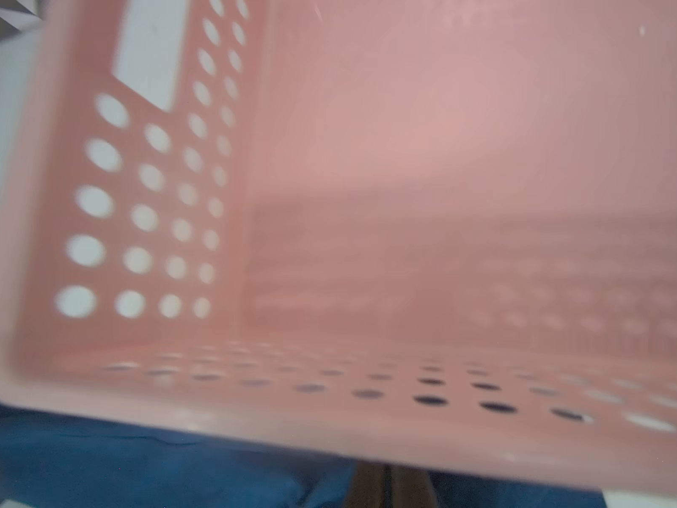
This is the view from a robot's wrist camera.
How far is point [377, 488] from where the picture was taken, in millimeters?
61
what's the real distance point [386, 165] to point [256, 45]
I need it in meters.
0.11
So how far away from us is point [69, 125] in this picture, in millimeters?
94
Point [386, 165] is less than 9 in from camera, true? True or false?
True
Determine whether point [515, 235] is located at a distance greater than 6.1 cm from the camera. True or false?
True
